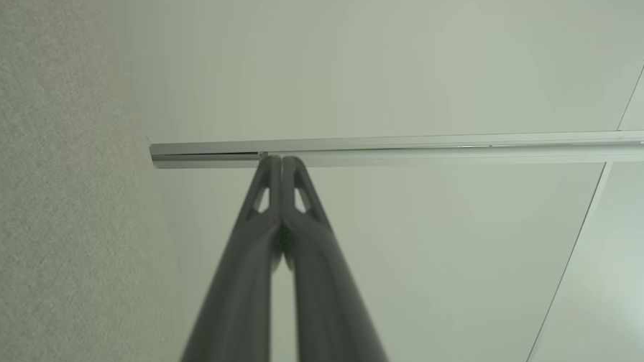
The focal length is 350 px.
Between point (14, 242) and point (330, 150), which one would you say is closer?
point (14, 242)

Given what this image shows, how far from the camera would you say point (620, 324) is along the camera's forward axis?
3.641ft

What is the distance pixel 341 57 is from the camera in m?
0.645

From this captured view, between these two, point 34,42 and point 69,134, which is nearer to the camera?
point 34,42

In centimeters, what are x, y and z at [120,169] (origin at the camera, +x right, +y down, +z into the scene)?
(-18.3, -0.9, 30.6)

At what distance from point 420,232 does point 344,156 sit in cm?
29.6

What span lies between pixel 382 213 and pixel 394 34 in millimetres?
413

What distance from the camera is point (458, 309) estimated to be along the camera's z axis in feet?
3.470

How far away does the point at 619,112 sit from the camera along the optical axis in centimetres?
77.8

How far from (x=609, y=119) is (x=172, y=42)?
91.0cm

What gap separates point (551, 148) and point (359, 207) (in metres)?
0.430

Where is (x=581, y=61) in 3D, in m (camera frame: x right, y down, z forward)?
(0.506, -0.234, 0.701)

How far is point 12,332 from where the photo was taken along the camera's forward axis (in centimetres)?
18.2

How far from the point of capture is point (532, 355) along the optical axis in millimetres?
1112

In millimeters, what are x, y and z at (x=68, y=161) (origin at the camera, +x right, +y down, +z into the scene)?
(-176, -13, 230)

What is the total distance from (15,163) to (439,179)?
30.68 inches

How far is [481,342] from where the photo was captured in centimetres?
107.2

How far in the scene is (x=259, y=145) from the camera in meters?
0.718

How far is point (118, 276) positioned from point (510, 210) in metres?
0.860

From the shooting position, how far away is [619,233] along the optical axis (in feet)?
3.146

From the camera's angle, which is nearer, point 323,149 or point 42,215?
point 42,215

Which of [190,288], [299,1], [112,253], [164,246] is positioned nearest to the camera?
[112,253]

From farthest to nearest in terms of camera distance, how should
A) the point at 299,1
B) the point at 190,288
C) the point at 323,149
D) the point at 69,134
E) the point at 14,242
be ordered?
the point at 190,288, the point at 323,149, the point at 299,1, the point at 69,134, the point at 14,242
